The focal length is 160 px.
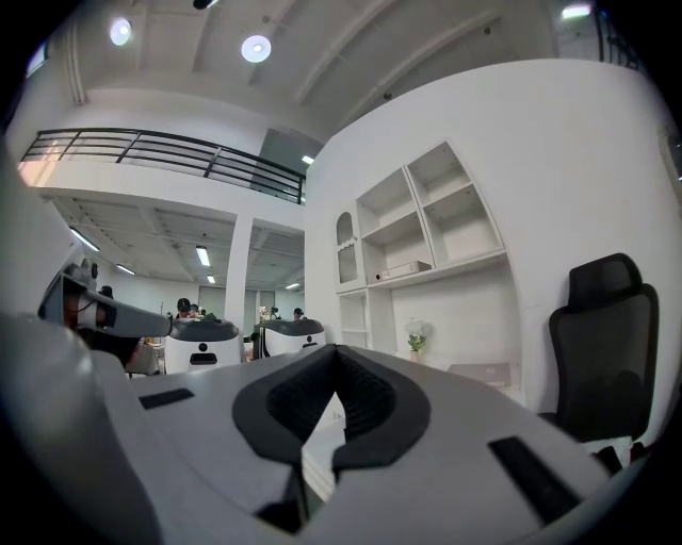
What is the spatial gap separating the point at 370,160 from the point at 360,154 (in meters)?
0.235

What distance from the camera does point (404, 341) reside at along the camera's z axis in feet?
3.166

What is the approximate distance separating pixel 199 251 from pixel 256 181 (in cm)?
183.2

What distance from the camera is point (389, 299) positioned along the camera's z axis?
106.2cm

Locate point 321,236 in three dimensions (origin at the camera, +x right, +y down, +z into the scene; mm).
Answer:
(-225, -388, 1993)

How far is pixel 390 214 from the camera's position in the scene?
1.173 meters

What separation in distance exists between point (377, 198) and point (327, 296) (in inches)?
43.32

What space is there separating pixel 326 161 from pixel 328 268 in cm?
173.0

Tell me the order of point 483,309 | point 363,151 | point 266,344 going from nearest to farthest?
point 483,309 → point 266,344 → point 363,151

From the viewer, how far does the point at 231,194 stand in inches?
72.93

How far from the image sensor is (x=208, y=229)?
2430 mm

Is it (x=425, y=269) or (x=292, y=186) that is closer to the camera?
(x=425, y=269)

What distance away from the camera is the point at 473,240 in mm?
711

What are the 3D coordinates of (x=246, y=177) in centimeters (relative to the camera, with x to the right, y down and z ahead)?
(-157.5, -154.4, 231.5)

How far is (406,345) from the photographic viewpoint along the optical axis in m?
0.945

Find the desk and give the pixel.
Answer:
(516, 393)

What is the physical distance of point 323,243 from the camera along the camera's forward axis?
1.932 meters

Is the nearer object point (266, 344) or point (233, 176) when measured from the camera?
point (266, 344)
